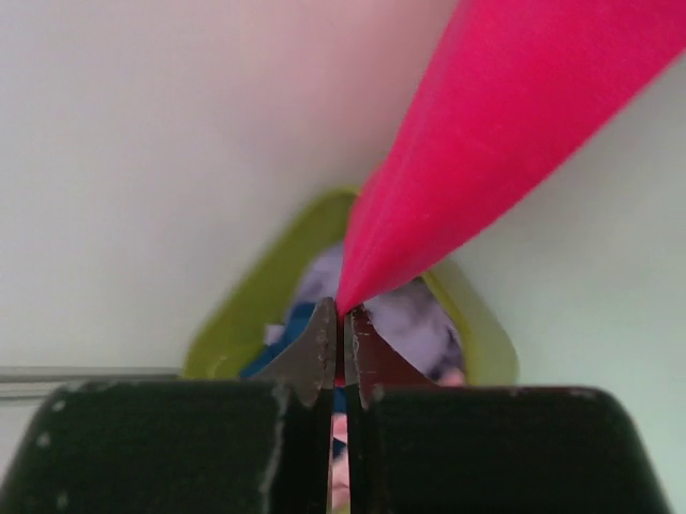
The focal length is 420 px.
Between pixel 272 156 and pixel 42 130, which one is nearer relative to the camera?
pixel 42 130

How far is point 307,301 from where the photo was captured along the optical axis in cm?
52.5

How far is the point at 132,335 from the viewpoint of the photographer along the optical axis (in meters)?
0.477

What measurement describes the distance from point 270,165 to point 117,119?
0.134m

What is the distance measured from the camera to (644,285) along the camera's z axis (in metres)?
0.373

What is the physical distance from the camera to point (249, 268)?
0.490 meters

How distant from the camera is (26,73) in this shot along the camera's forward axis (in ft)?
0.862

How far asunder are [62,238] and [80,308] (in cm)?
9.5

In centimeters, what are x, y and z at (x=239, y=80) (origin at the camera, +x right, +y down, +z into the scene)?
(-8.3, -13.5, 32.8)

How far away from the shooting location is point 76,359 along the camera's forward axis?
46.1 cm

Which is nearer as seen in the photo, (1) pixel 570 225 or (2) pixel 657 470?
(2) pixel 657 470

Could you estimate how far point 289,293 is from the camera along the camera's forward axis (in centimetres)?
52.7

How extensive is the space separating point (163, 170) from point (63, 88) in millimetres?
91

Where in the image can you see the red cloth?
(482,129)

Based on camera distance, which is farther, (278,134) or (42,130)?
(278,134)

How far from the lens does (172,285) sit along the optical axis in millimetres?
450

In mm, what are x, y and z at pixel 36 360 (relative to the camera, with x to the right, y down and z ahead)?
(-325, 114, 435)

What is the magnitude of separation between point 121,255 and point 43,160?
4.50 inches
